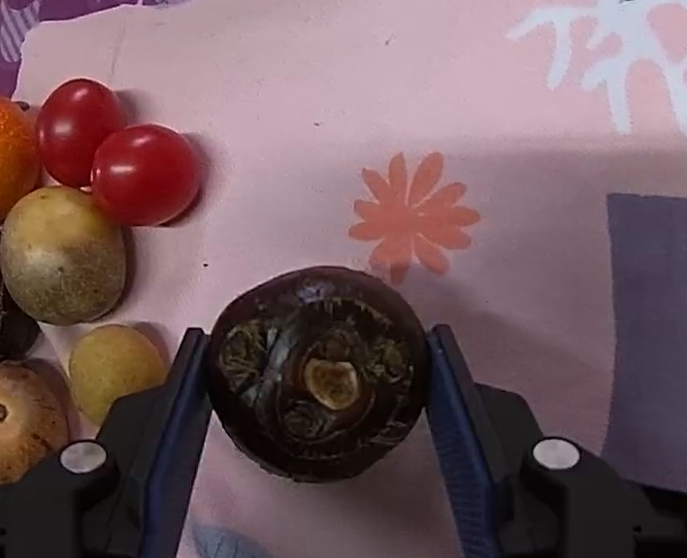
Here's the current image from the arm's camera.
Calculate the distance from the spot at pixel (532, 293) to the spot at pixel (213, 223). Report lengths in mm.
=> My estimate is 89 mm.
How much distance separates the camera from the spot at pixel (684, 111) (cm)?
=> About 13.6 cm from the camera.
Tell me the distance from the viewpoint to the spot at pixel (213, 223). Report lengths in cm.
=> Looks like 16.7 cm.
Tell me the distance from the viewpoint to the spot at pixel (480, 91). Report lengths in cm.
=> Estimated at 15.2 cm.
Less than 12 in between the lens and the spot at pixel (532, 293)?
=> Yes.
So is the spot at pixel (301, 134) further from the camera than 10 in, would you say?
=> No.
